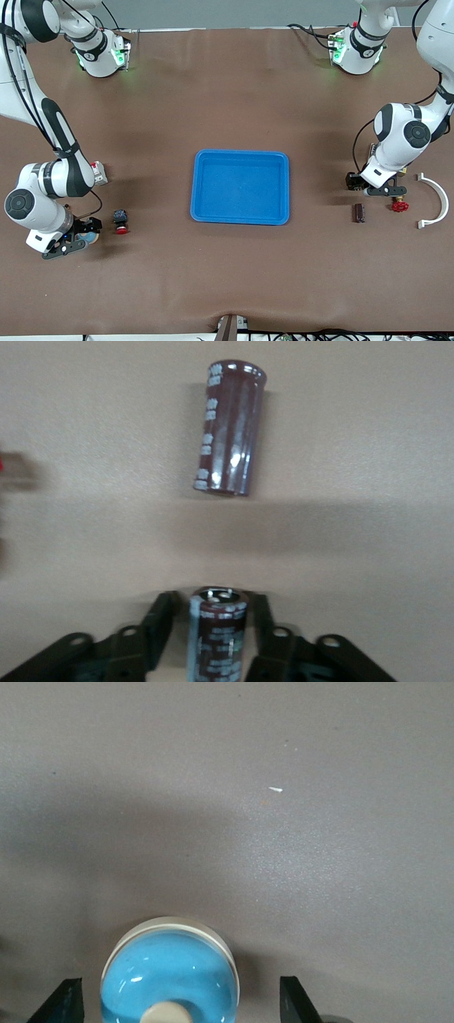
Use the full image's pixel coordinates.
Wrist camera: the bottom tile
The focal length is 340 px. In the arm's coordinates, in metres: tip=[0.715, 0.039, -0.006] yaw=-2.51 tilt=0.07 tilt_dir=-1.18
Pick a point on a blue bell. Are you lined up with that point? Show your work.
Blue bell: at (171, 990)
Where the gripper would land: (180, 983)
Offset right in the picture ≈ -0.003 m
Offset up in the picture ≈ 0.012 m (measured in the arm's xy plane; from this camera angle, the point appears below the landing spot)
Picture right, in the arm's axes = (cos(yaw), sin(yaw)) = (cos(-2.51), sin(-2.51)) = (-0.807, -0.590)
Picture up, in the arm's axes = (-sin(yaw), cos(yaw)) = (0.590, -0.807)
Move = offset right × picture right + offset up × picture up = -0.003 × (-0.807, -0.590) + 0.012 × (0.590, -0.807) = (0.010, -0.008) m
New position = tip + move = (0.715, 0.039) + (0.010, -0.008) = (0.725, 0.031) m
Distance to move = √(0.010² + (-0.008)²) = 0.013 m
Lined up (within 0.02 m)? 0.013 < 0.02, so yes
